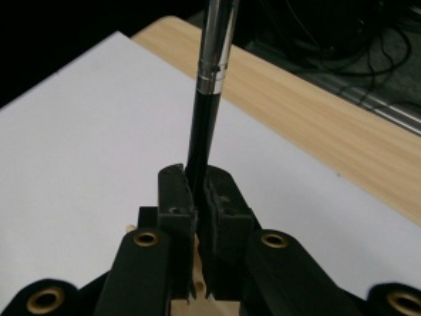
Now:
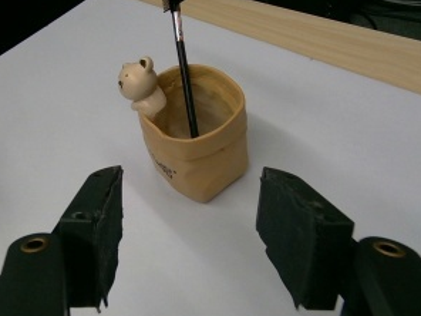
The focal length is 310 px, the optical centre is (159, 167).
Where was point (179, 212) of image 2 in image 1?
out of view
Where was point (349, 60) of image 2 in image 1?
[382, 173]
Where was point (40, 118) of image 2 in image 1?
[44, 204]
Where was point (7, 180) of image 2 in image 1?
[6, 280]
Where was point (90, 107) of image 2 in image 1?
[96, 199]
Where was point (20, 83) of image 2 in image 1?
[26, 149]
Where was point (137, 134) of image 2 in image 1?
hidden
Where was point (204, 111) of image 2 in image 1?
hidden
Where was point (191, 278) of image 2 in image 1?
out of view
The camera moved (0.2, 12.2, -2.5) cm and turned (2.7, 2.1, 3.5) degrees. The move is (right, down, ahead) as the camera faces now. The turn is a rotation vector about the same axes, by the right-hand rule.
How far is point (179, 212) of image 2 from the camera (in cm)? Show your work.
In image 1: out of view, so can't triangulate
Depth ≈ 24.2 cm
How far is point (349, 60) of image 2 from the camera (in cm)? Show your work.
In image 1: (382, 173)
Lens distortion: small
Without the rotation = (382, 173) rotated by (-2.7, -2.1, -3.5) degrees = (366, 174)
Shift in y = 174 - 60 = 114 px
Pixels from centre = 174 - 167 = 7 px
Depth = (focal length × move down - pixels from centre × move ahead) / shift = (310 × 12.2 - 7 × (-2.5)) / 114 = (3782 - (-17.5)) / 114 = 3799.5 / 114 = 33.3 cm
